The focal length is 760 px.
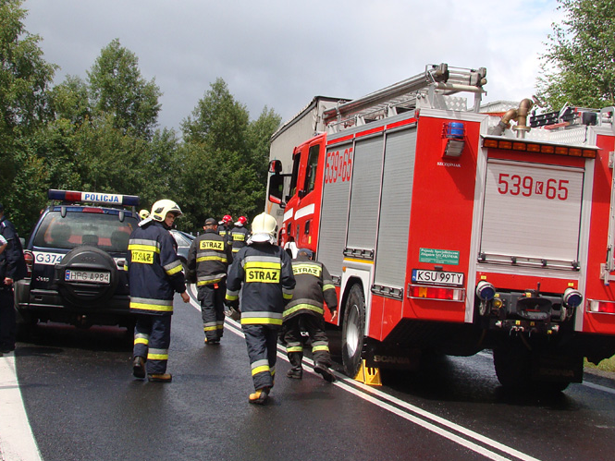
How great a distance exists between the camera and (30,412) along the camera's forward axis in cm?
673

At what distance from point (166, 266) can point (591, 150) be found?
15.7 ft

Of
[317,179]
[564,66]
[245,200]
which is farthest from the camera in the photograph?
[245,200]

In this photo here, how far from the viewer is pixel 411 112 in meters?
8.29

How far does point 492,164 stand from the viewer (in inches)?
322

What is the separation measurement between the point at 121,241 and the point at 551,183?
6.06 m

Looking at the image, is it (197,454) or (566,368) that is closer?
(197,454)

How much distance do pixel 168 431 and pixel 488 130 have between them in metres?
4.54

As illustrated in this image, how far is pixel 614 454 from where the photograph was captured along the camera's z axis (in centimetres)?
631

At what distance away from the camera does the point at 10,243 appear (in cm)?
969

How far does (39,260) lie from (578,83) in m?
19.7

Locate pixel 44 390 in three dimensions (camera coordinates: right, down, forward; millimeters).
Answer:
(-2664, 1623, 7692)

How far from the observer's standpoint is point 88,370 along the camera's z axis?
29.2 feet

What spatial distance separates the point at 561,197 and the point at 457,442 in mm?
3229

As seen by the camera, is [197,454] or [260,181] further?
[260,181]

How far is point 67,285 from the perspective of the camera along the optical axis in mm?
9879

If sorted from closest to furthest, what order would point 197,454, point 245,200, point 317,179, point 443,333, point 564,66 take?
point 197,454
point 443,333
point 317,179
point 564,66
point 245,200

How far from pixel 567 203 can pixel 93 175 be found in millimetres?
50780

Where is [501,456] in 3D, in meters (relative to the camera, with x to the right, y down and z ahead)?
(1.49, 1.73, 5.93)

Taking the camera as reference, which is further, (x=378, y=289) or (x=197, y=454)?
(x=378, y=289)

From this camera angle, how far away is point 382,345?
8679 mm

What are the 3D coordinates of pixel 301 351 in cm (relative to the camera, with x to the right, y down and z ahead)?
(-8, 149, 942)

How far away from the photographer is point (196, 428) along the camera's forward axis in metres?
6.42
